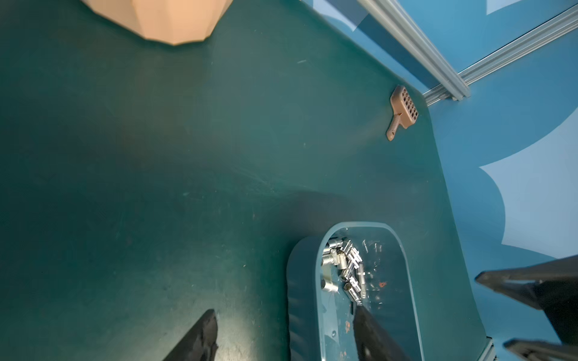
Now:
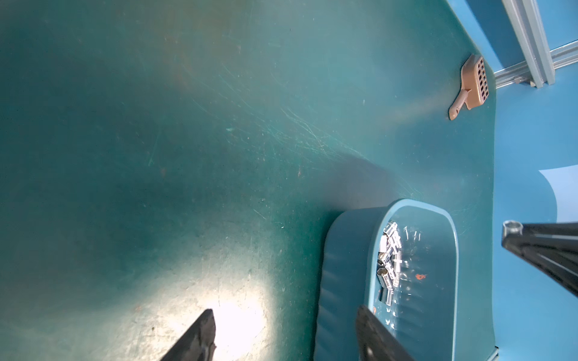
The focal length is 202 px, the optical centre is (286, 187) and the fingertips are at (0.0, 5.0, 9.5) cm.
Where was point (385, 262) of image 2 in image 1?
[348, 277]
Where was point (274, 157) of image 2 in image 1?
[228, 208]
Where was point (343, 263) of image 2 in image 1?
[301, 289]
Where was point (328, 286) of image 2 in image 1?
[293, 311]
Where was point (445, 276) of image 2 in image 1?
[401, 280]
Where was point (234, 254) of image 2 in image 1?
[201, 299]
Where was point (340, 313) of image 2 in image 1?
[303, 333]
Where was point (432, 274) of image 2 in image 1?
[390, 280]
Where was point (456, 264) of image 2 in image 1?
[407, 268]
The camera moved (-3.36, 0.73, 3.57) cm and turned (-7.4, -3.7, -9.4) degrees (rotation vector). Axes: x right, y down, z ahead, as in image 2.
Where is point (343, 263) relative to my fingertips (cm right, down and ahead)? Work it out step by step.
Match in image 1: (301, 289)
Lens distortion: small
Corrected for the turn = (301, 289) rotated by (7.4, 3.7, 9.4) degrees = (299, 261)
Disparity in x = 299 − 343 = -44 px
Pixels from centre = 299 − 286 = 13 px
Depth = (focal length × move right − pixels from centre × move ahead) ÷ disparity = (202 × (-3.36) − 13 × 3.57) ÷ (-44) = (-678.72 − 46.41) ÷ (-44) = -725.13 ÷ (-44) = 16.5 cm
Right of the camera ≈ 4.6 cm
Down from the camera ≈ 5.8 cm
From the fingertips = (right, down, depth) − fingertips = (4.6, 5.8, 16.5) − (0.0, 5.0, 9.5) = (4.6, 0.8, 7.0) cm
If I closed now, would that point be between the fingertips? no
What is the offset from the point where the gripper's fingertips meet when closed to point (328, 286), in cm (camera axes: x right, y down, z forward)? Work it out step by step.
Match in image 1: (293, 311)
Lens distortion: small
Corrected for the turn = (293, 311) rotated by (7.4, 3.7, 9.4) degrees = (288, 278)
Disparity in x = 288 − 328 = -40 px
Pixels from centre = 288 − 286 = 2 px
Depth = (focal length × move right − pixels from centre × move ahead) ÷ disparity = (202 × (-3.36) − 2 × 3.57) ÷ (-40) = (-678.72 − 7.14) ÷ (-40) = -685.86 ÷ (-40) = 17.1 cm
Right of the camera ≈ 3.5 cm
Down from the camera ≈ 7.8 cm
From the fingertips = (right, down, depth) − fingertips = (3.5, 7.8, 17.1) − (0.0, 5.0, 9.5) = (3.5, 2.8, 7.6) cm
If I closed now, would that point be between the fingertips? no
